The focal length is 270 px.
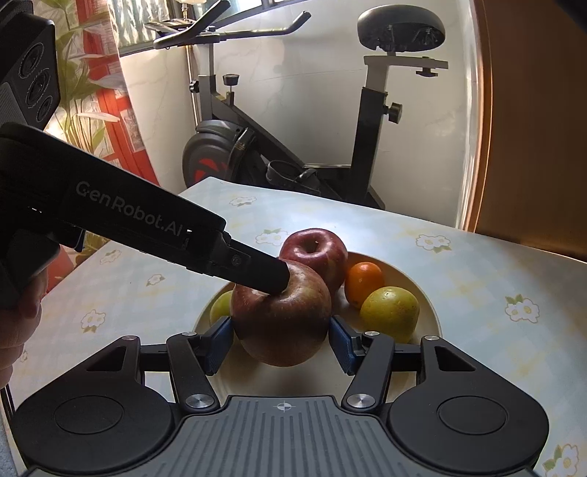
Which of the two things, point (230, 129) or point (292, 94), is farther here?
point (292, 94)

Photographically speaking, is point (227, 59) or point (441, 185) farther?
point (227, 59)

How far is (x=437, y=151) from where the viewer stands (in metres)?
0.778

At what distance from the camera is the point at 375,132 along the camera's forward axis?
0.611 metres

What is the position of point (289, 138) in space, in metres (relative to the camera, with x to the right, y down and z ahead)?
(0.032, -0.496, 1.083)

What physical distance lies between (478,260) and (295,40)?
0.981 m

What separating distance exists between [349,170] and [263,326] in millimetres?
709

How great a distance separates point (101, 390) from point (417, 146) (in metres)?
1.006

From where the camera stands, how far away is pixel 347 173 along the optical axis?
0.750m

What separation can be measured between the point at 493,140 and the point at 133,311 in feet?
1.575

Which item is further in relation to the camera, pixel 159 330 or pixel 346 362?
pixel 159 330

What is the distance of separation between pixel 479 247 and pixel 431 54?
25.76 inches

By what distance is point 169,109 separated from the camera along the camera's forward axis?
1.059 m

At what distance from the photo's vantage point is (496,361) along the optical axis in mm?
159

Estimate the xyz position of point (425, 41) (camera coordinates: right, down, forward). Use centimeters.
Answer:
(31.4, -47.2, 39.7)

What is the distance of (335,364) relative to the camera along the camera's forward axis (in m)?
0.195

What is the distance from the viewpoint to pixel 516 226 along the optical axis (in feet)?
0.894

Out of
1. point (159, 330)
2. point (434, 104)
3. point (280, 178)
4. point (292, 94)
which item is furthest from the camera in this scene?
point (292, 94)

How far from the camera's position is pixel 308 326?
0.398ft

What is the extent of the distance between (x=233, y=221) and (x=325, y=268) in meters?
0.230

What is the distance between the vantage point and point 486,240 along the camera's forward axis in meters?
0.276

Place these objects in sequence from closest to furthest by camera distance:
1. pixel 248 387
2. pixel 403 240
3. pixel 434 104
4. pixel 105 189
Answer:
pixel 105 189
pixel 248 387
pixel 403 240
pixel 434 104

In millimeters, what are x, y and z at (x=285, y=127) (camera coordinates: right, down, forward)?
(16, -537, 1058)
